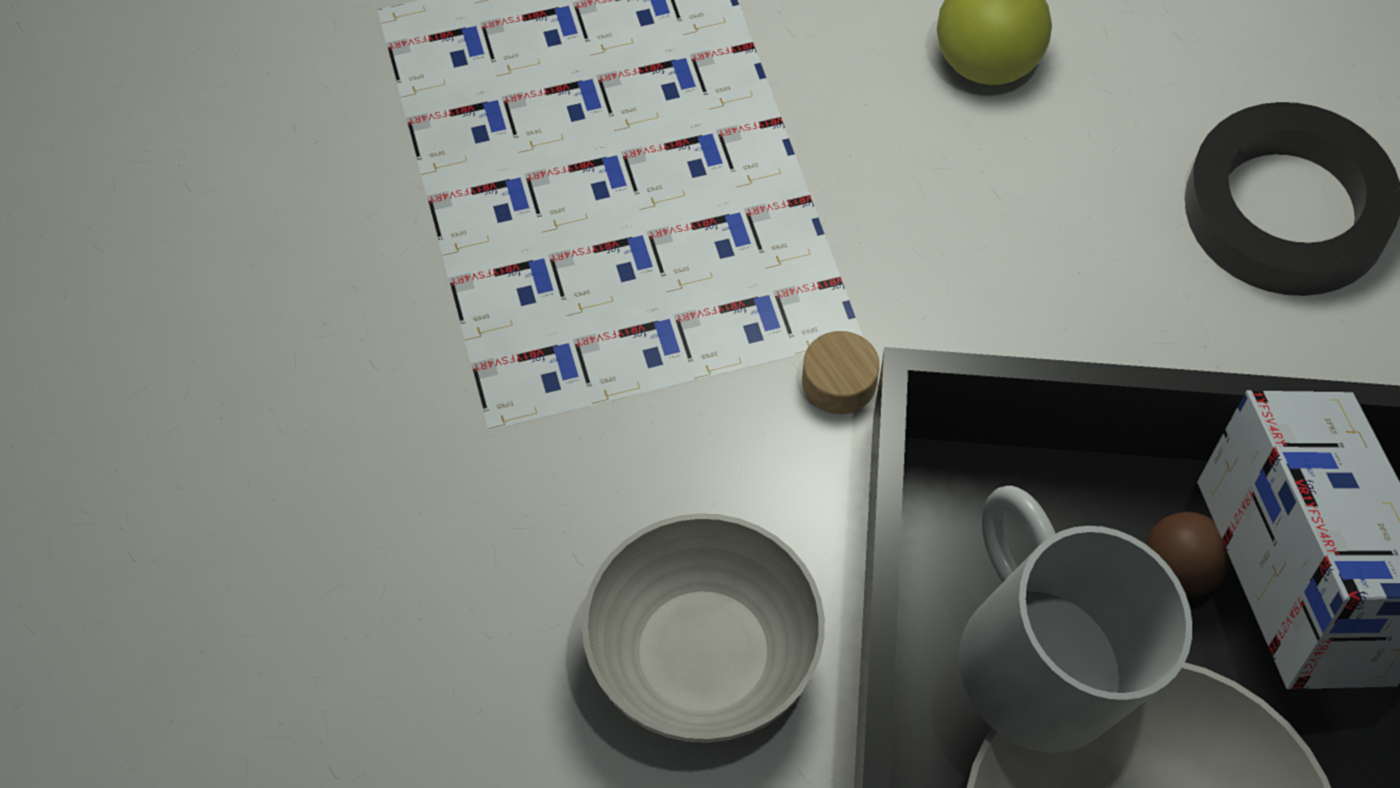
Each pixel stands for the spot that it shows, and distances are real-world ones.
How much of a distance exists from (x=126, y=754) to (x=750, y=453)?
35.0 cm

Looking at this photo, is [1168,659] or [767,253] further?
[767,253]

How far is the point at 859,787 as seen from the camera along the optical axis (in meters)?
0.960

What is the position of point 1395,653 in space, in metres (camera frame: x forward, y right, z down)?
(0.962, 0.322, 0.120)

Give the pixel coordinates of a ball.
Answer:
(1191, 551)

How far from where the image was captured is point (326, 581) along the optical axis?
3.490 ft

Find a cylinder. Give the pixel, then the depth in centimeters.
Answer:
[840,372], 110.1 centimeters

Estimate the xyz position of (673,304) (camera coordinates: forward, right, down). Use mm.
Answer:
(1145, -15, -49)

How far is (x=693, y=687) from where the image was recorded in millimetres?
1032

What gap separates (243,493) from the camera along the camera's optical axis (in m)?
1.088

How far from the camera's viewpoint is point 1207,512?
1.081 meters

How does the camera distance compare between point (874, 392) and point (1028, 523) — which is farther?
point (874, 392)

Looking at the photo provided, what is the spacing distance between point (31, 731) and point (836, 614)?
404 mm

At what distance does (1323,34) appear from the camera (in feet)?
4.060

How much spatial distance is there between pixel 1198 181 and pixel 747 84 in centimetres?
26.5

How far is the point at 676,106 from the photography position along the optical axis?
121.0cm

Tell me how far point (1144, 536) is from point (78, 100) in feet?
2.150

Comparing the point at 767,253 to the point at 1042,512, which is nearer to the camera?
the point at 1042,512

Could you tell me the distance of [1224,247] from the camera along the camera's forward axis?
3.749 ft
